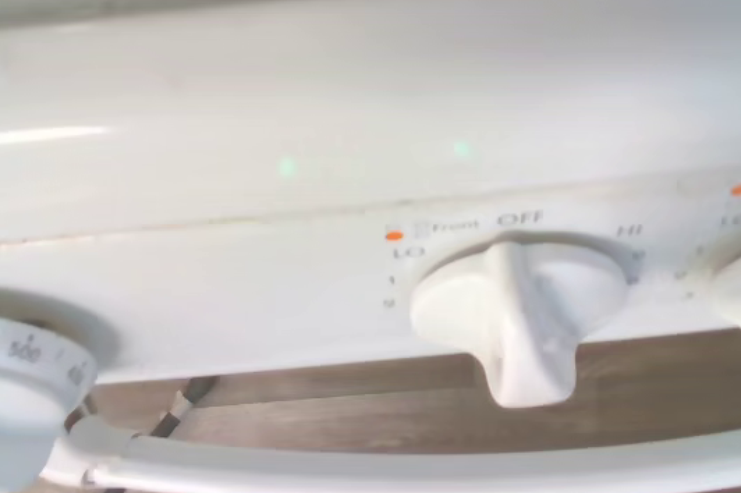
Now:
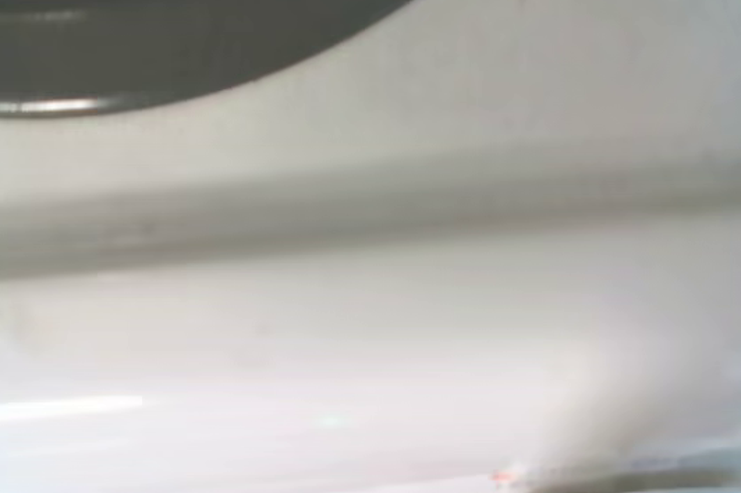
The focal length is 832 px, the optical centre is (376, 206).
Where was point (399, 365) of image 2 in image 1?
[297, 93]
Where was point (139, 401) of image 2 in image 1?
[99, 123]
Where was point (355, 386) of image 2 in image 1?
[265, 111]
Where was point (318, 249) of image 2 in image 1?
[236, 7]
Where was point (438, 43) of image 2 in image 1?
out of view
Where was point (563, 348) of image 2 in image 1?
[420, 80]
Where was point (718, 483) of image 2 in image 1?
[569, 248]
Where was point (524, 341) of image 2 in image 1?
[391, 74]
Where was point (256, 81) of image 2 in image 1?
out of view
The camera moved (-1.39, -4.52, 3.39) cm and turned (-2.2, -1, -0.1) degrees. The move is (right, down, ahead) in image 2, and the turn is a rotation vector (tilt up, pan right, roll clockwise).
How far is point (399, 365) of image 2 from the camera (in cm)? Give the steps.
Match in image 1: (297, 93)
Lens distortion: small
Without the rotation = (297, 93) rotated by (2.2, 1, 0.1) degrees = (311, 60)
Shift in y = 60 − 365 = -305 px
Pixels from centre = 60 − 206 = -146 px
Depth = (focal length × move down − pixels from centre × move ahead) ÷ shift = (832 × (-4.52) − (-146) × 3.39) ÷ (-305) = (-3760.64 − (-494.94)) ÷ (-305) = -3265.7 ÷ (-305) = 10.7 cm
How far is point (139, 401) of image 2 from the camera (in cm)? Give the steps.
Match in image 1: (99, 123)
Lens distortion: small
Without the rotation = (99, 123) rotated by (2.2, 1, 0.1) degrees = (114, 91)
Shift in y = 91 − 401 = -310 px
Pixels from centre = 91 − 206 = -115 px
Depth = (focal length × move down − pixels from centre × move ahead) ÷ shift = (832 × (-4.52) − (-115) × 3.39) ÷ (-310) = (-3760.64 − (-389.85)) ÷ (-310) = -3370.79 ÷ (-310) = 10.9 cm
